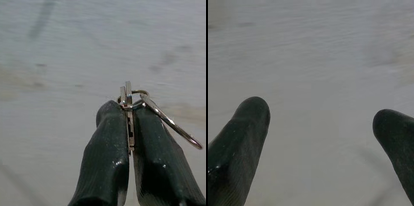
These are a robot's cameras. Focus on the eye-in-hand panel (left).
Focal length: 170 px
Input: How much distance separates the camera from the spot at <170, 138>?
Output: The depth is 6.7 cm.
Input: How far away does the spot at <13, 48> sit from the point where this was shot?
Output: The depth is 18.2 cm.
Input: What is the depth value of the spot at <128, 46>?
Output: Depth: 16.9 cm.
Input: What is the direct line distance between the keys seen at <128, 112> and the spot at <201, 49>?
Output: It comes to 12.4 cm.
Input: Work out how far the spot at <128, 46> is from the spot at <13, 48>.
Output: I'd say 11.7 cm.
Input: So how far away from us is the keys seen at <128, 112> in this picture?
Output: Depth: 9.0 cm.
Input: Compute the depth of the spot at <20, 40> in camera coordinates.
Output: That's 17.7 cm.
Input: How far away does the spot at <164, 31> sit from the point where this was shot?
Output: I'd say 15.8 cm.
